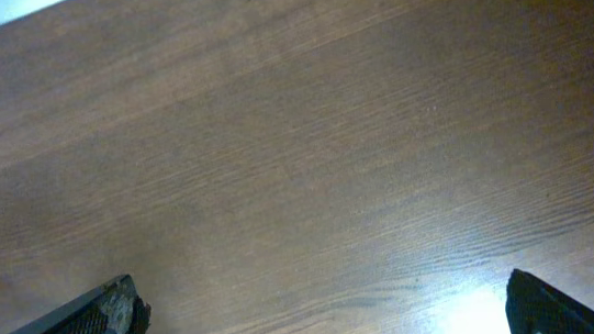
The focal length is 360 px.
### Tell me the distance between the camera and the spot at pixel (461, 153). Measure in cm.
36.6 centimetres.

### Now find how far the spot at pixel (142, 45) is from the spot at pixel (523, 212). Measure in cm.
44.4 centimetres.

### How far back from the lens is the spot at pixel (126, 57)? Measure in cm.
39.4 centimetres.

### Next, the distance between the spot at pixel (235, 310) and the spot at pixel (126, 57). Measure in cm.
29.7 centimetres.

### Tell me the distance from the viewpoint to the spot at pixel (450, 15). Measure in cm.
37.0 centimetres.

